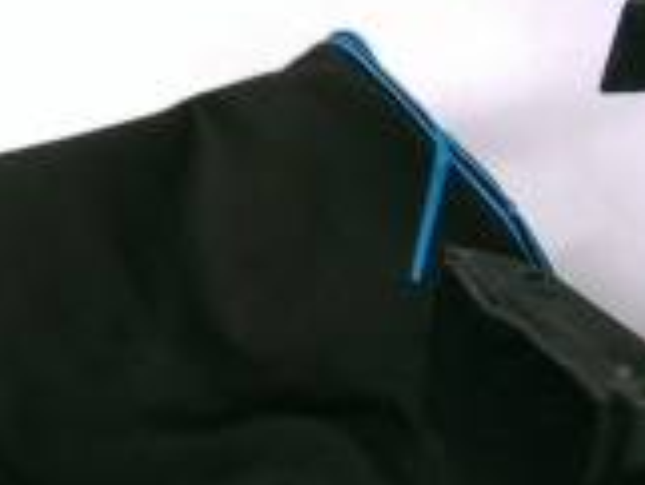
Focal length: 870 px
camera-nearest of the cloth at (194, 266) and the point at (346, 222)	the cloth at (194, 266)
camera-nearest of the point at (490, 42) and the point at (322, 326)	the point at (322, 326)
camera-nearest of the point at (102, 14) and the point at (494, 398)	the point at (494, 398)
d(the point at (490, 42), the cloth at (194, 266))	227 mm
